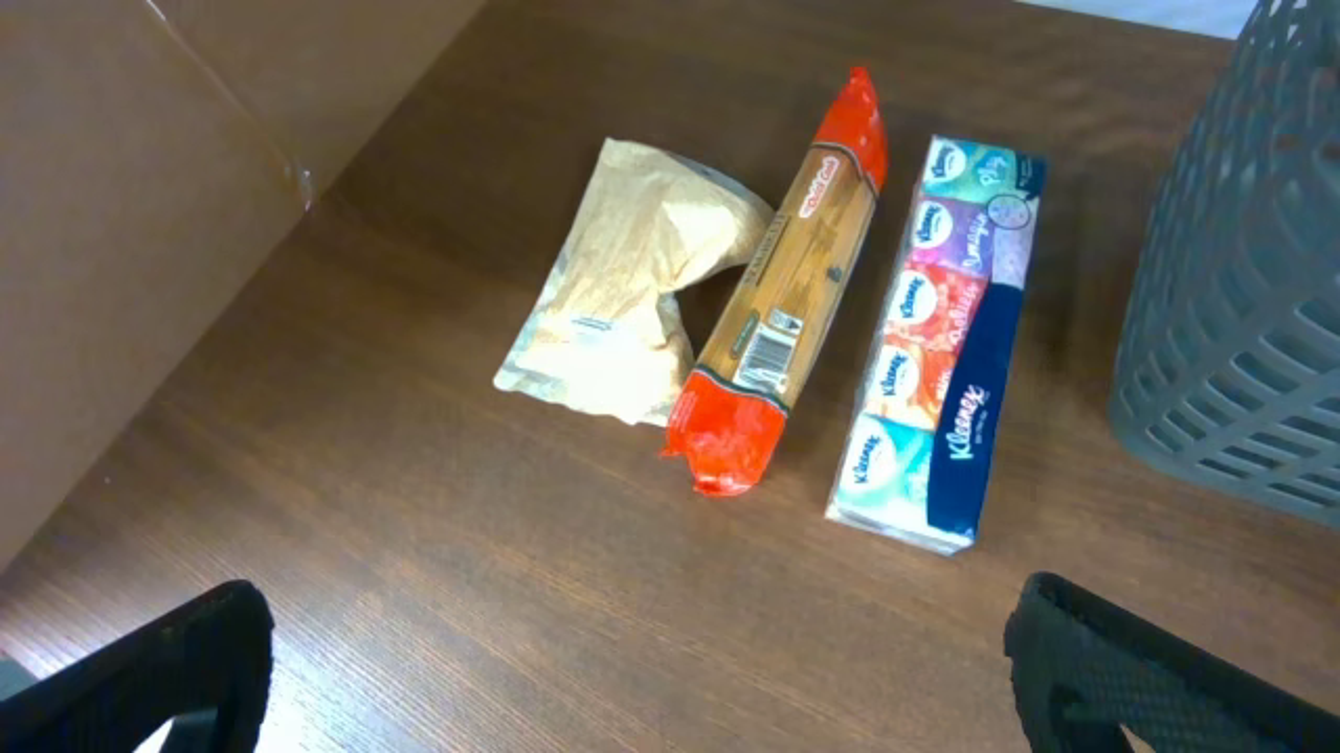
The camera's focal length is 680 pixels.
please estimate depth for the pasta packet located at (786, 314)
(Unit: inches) 16.8
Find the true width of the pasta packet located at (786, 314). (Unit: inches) 2.6
